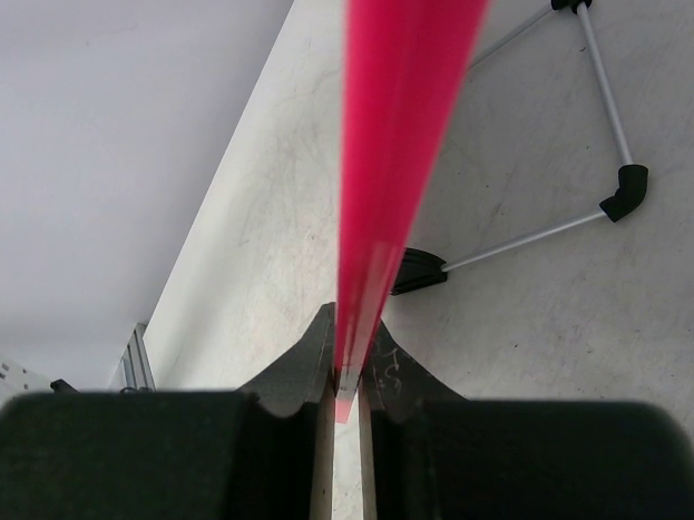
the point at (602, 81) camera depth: 8.6 inches.
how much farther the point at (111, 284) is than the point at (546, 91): 20.4 inches.
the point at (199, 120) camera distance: 29.9 inches.
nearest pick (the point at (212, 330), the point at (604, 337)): The point at (604, 337).
